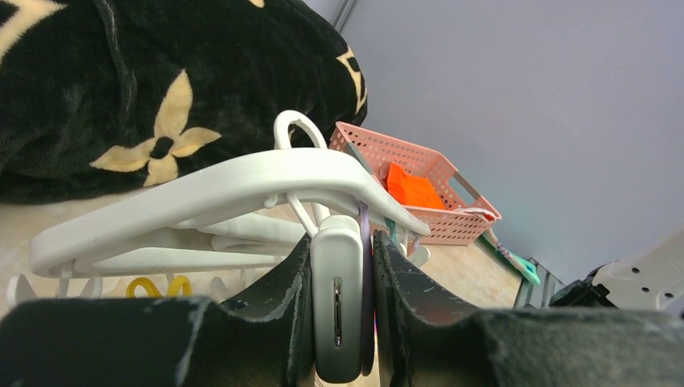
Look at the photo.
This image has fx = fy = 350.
1. Is the distance from the camera to point (385, 73) greater than the distance to point (280, 171)?
a) No
b) Yes
b)
2. For this image, determine the depth of point (487, 116).
a) 77.2 cm
b) 38.1 cm
a)
3. How far is point (107, 106) from me, looking through this camera?
a) 43.6 cm
b) 28.0 cm
b)
4. What's the camera depth reading for point (81, 16)?
a) 36.9 cm
b) 24.8 cm
b)
5. Could you estimate how far point (233, 107) is from the camera?
a) 40.2 cm
b) 21.2 cm
a)
6. Distance of point (454, 119) from the lens?
a) 81.1 cm
b) 151.5 cm
a)
7. Give an estimate of the distance between point (454, 119) and point (233, 107).
a) 99.8 cm
b) 56.3 cm
b)
